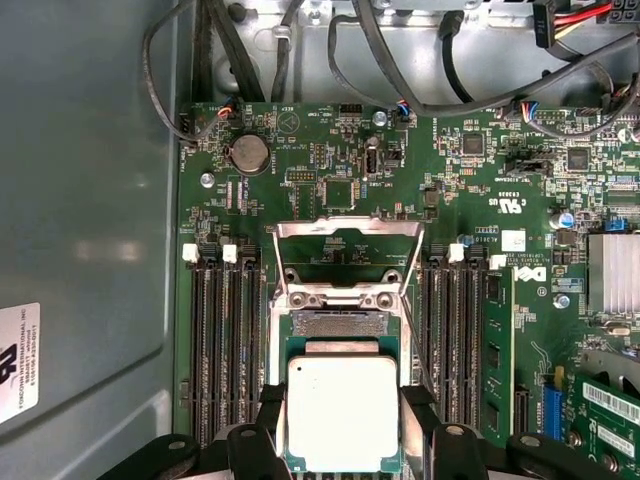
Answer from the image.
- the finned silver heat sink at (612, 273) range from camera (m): 0.203
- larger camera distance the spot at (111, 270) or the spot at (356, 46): spot at (356, 46)
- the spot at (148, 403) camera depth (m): 0.193
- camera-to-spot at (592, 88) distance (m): 0.231
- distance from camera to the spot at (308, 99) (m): 0.234
